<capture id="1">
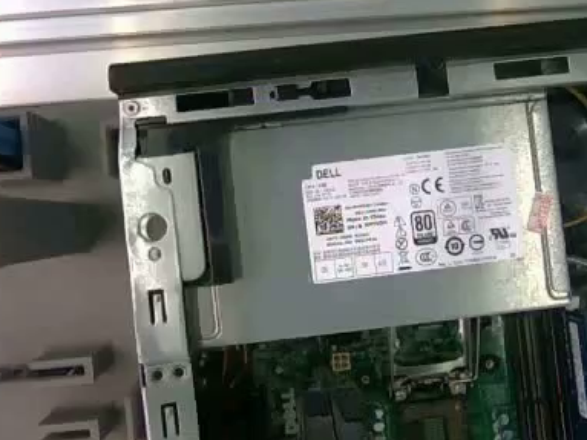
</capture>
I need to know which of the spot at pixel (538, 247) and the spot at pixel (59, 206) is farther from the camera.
the spot at pixel (59, 206)
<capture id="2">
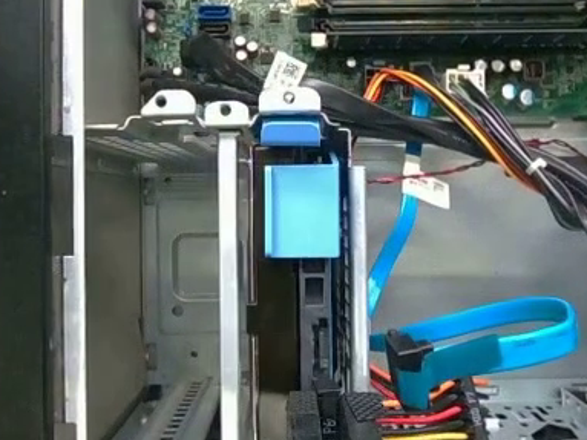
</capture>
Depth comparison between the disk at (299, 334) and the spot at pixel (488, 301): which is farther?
the spot at pixel (488, 301)
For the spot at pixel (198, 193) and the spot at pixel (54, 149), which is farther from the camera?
the spot at pixel (198, 193)
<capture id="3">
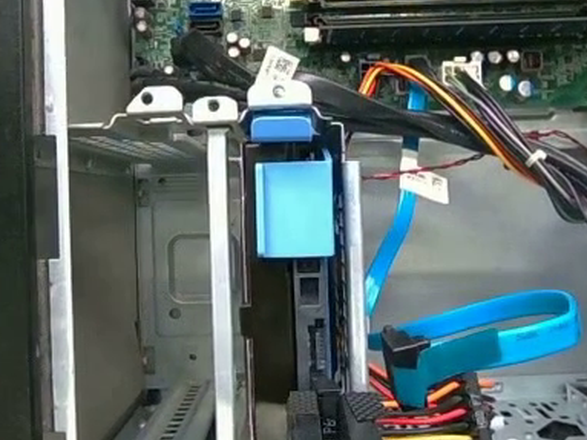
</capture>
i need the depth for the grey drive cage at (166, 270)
about 12.7 inches
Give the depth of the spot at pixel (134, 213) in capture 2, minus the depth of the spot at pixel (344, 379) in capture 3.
5.3 inches
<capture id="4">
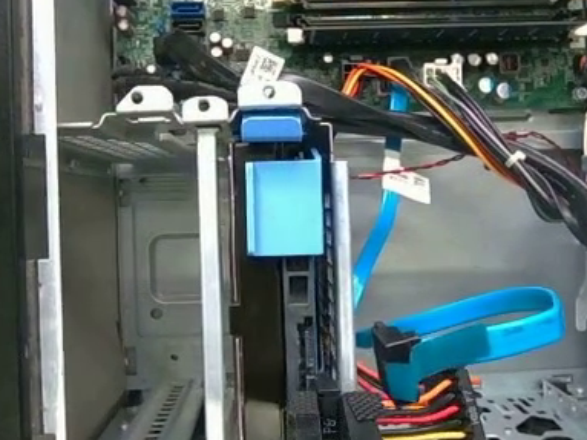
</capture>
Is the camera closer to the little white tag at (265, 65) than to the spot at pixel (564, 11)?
yes
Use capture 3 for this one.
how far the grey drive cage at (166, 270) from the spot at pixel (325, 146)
about 6.8 inches
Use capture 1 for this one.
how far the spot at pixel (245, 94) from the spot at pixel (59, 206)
about 6.2 inches
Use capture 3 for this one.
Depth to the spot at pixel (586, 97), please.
about 12.0 inches
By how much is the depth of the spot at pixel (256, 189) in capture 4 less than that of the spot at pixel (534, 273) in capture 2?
6.5 inches
